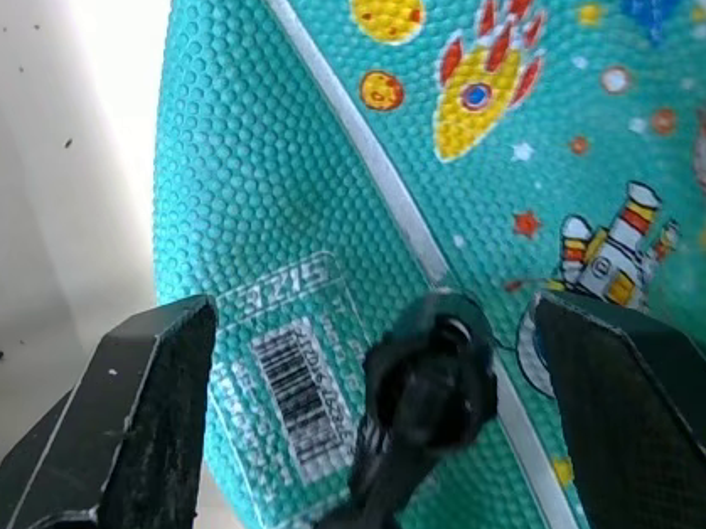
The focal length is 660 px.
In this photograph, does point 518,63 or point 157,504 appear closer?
point 157,504

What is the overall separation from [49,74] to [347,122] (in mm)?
124

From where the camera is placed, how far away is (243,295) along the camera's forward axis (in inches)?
4.83

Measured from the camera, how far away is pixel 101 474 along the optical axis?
0.198ft

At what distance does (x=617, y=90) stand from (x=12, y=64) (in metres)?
0.18

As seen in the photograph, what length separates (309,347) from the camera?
12.4 centimetres

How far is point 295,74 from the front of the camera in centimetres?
12.0

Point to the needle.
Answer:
(422, 396)

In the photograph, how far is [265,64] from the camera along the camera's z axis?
0.12m

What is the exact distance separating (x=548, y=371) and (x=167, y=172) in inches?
3.04

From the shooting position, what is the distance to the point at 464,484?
111mm

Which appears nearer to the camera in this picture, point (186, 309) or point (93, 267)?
point (186, 309)

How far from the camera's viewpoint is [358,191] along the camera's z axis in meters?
0.12

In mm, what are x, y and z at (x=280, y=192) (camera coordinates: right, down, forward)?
(-14, -14, 123)

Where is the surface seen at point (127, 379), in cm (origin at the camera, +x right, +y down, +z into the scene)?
(-2.5, 1.3, 7.0)

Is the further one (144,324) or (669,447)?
(144,324)

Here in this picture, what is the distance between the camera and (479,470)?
11.1cm
